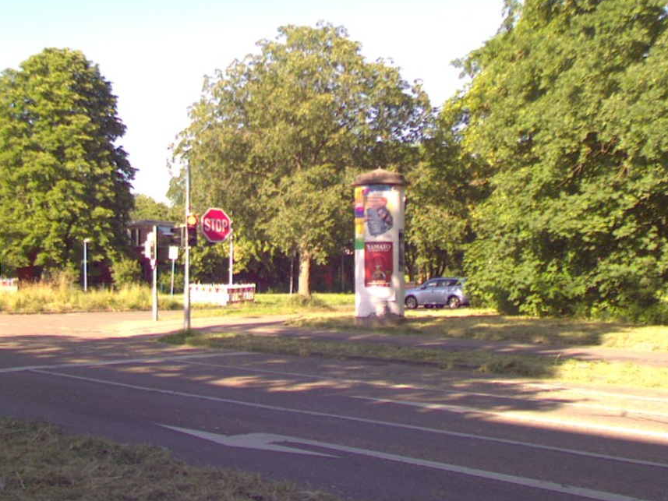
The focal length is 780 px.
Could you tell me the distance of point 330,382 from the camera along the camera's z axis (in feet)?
38.3

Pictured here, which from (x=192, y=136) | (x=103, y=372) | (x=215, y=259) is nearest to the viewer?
(x=103, y=372)

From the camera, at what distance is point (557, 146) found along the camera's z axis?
72.0 feet

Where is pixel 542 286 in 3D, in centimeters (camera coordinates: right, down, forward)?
(624, 107, 2468)

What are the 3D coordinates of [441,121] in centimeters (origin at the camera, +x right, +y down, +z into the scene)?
(443, -533, 3377)

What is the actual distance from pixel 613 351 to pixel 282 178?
16.1 meters

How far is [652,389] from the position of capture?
11684 millimetres

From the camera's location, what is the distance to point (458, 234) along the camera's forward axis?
97.1 ft

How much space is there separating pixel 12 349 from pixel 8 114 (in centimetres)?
4205

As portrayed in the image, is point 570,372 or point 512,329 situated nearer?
point 570,372

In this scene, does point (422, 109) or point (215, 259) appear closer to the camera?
point (422, 109)

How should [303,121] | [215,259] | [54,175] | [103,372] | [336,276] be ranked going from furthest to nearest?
[336,276] → [215,259] → [54,175] → [303,121] → [103,372]

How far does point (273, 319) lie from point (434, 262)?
822cm

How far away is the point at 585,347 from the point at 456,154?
55.1 ft

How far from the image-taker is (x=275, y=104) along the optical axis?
27875 mm

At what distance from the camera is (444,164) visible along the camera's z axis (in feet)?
121

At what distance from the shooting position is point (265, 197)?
99.6ft

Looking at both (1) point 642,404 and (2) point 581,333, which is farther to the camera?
(2) point 581,333

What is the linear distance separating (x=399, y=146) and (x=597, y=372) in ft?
61.9

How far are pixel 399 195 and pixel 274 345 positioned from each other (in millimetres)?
6365

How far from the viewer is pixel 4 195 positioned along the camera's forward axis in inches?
2057

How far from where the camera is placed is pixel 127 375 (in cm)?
1172

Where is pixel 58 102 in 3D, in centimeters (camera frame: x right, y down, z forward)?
(-1921, -1007, 5244)
